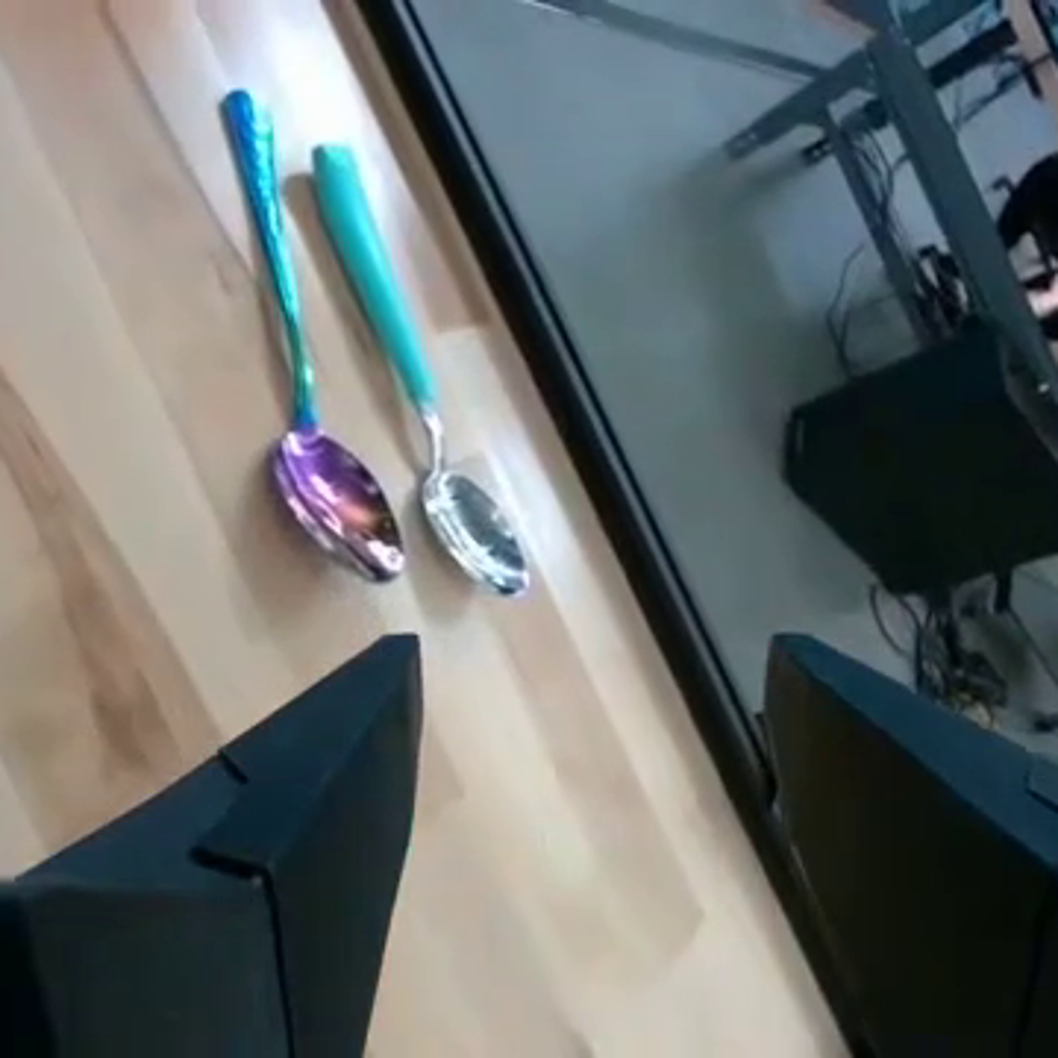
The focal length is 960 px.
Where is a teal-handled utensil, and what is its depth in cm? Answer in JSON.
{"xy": [468, 518], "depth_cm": 37.1}
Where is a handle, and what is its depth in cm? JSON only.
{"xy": [333, 160], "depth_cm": 37.8}
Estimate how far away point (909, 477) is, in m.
2.267
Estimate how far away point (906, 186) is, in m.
2.885
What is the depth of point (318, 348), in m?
0.360
